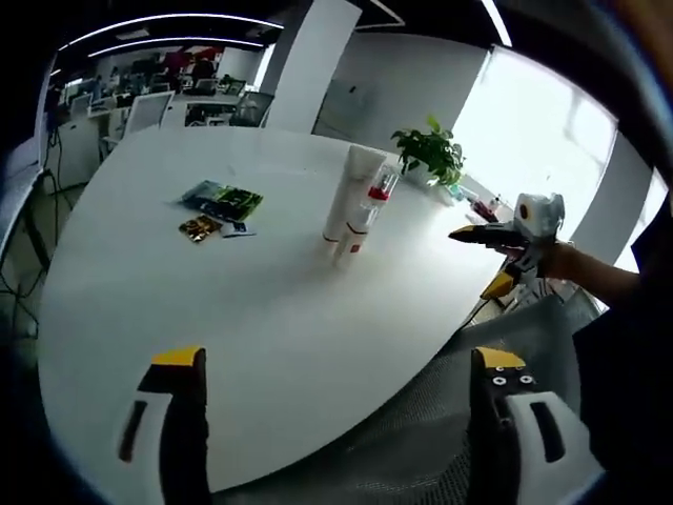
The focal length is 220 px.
Checking: how far is the white round table at 210,305 from my camera right now, in m? -> approximately 0.23 m
What's the distance to the point at 277,263 from the camera position, in m? -> approximately 0.33 m
Checking: how far is the potted plant at 429,153 from my camera right now, in m? -> approximately 0.93 m
i need the depth for the point at 393,107
Give it in m. -> approximately 2.48 m
How far away from the viewer does the point at 282,80 sit, in m? -> approximately 2.07 m
camera to the gold sachet at 199,226 distance pls
Give it in m. -> approximately 0.32 m
